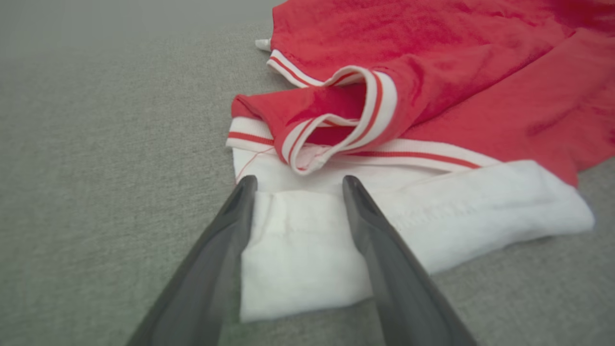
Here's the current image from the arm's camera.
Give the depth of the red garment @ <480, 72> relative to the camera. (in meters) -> 0.143 m
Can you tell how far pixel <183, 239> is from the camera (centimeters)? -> 9.4 cm
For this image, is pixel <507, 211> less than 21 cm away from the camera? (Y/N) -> Y
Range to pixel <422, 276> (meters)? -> 0.062 m
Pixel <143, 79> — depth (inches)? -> 6.5 in
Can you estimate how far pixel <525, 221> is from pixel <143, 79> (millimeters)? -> 235 mm
